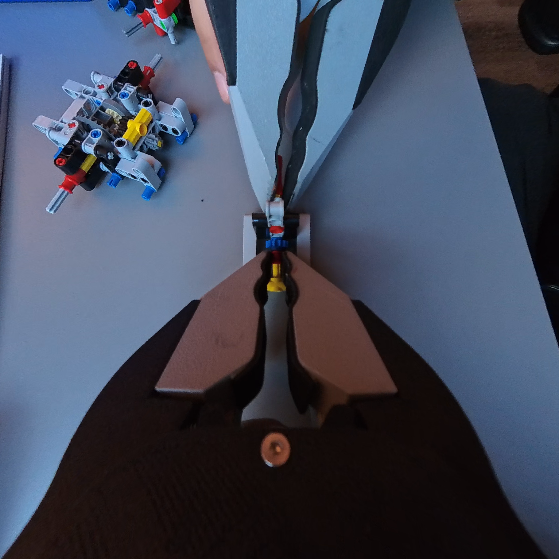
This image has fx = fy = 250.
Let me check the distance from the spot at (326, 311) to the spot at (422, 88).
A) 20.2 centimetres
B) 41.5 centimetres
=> A) 20.2 centimetres
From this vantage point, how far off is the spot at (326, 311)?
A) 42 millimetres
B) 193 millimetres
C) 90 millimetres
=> C) 90 millimetres
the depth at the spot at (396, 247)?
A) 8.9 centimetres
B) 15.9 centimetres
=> B) 15.9 centimetres
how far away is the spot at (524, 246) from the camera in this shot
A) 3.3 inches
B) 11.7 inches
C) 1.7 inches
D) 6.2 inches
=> D) 6.2 inches
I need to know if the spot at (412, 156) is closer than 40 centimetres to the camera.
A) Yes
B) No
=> A) Yes
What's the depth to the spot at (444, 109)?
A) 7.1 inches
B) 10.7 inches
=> A) 7.1 inches
